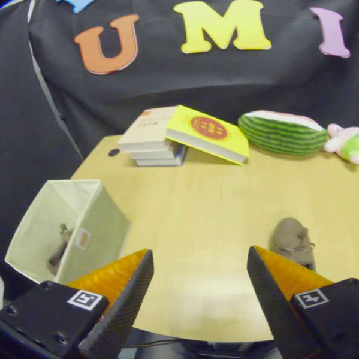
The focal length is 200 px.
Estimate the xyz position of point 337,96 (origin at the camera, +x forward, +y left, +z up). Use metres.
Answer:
(0.606, -0.715, 0.445)

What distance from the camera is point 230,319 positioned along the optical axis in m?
0.268

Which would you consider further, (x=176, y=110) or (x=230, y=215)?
(x=176, y=110)

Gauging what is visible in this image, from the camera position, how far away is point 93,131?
0.999 m

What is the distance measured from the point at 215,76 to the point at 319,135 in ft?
1.602

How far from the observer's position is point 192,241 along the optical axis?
427 millimetres

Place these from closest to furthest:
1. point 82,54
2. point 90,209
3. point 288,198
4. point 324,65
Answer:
point 90,209
point 288,198
point 324,65
point 82,54

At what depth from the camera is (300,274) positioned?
3.45 inches

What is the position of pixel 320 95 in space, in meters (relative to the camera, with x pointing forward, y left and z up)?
(0.635, -0.617, 0.437)

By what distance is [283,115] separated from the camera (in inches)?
20.61

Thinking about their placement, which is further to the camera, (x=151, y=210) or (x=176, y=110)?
(x=176, y=110)

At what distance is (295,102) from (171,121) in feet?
1.893

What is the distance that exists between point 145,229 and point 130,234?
4.6 cm

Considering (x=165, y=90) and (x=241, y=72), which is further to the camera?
(x=165, y=90)

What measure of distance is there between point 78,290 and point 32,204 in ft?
1.396

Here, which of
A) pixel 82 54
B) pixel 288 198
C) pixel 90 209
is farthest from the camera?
pixel 82 54

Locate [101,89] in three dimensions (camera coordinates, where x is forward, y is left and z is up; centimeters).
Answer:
(79.8, 38.4, 48.7)

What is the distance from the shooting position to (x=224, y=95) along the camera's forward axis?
74.8 centimetres

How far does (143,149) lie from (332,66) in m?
0.887

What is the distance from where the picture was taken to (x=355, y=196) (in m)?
0.378

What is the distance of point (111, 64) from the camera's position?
0.703 m

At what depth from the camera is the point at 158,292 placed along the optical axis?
0.345m

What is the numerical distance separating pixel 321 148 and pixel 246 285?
530 mm
